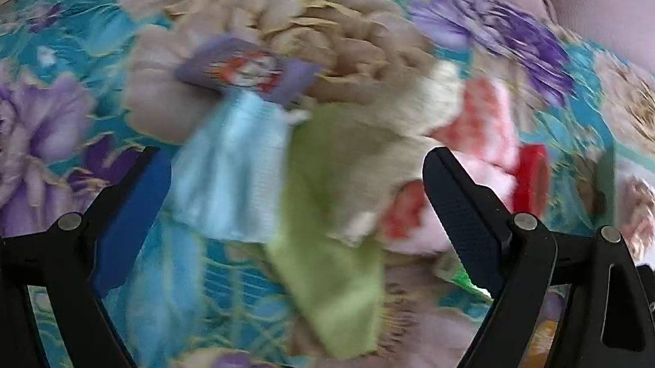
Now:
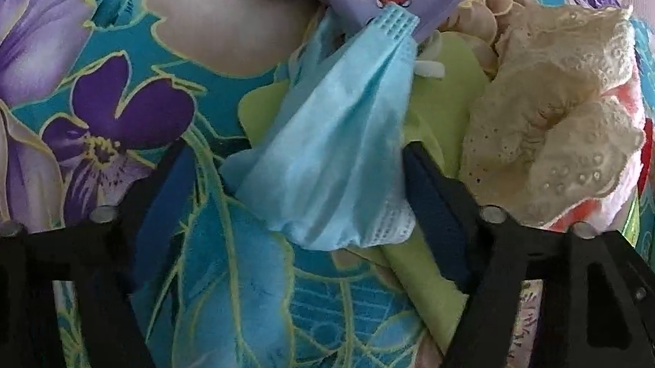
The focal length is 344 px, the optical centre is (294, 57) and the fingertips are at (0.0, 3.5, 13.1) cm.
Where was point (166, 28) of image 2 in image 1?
[134, 117]
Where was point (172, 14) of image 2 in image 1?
[138, 108]
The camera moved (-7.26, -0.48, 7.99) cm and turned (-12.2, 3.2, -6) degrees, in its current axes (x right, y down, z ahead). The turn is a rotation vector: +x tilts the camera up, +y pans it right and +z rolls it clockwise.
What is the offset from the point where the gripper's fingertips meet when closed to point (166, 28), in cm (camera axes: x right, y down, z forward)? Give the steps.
Match in image 1: (134, 117)
Lens distortion: too large to triangulate
Depth by eye ≈ 14.2 cm
Right of the camera ≈ -5.6 cm
Down from the camera ≈ -1.3 cm
From the fingertips = (right, down, depth) - fingertips = (-5.6, -1.3, 14.2) - (0.0, 3.5, 13.1) = (-5.6, -4.8, 1.1) cm
Is that point where the fingertips would close? no
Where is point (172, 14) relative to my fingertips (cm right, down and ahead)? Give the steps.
Match in image 1: (138, 108)
Lens distortion: too large to triangulate
Depth by eye ≈ 14.6 cm
Right of the camera ≈ -5.5 cm
Down from the camera ≈ -1.9 cm
From the fingertips = (right, down, depth) - fingertips = (-5.5, -1.9, 14.6) - (0.0, 3.5, 13.1) = (-5.5, -5.4, 1.5) cm
Is that point where the fingertips would close? no
